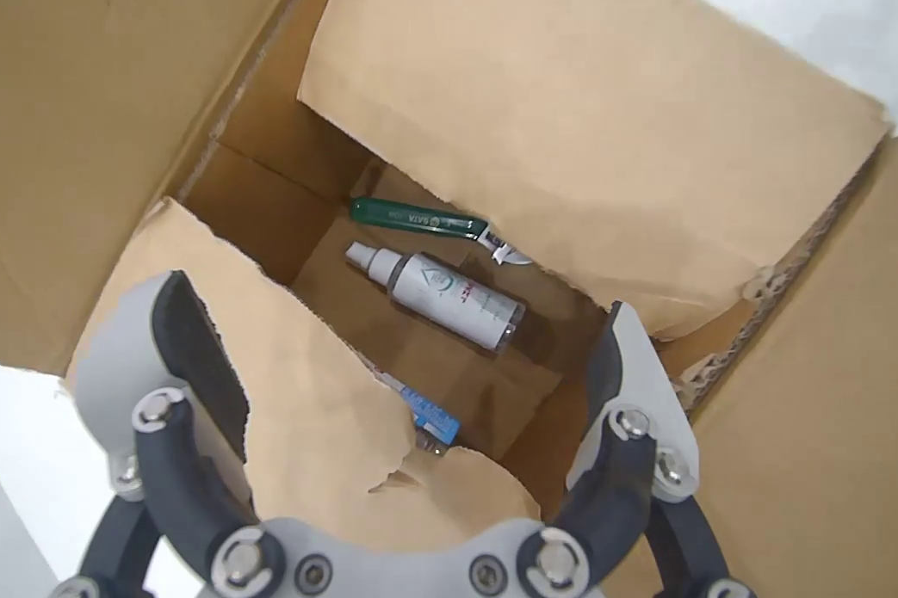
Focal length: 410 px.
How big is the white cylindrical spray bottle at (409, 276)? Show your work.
Actual size ≈ 14.1 cm
Endpoints: (350, 246), (513, 331)
Size in pixels = √((513 − 350)² + (331 − 246)²) = 184 px
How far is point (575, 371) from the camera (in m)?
0.292
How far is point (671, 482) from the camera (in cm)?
7.9
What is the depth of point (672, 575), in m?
0.072
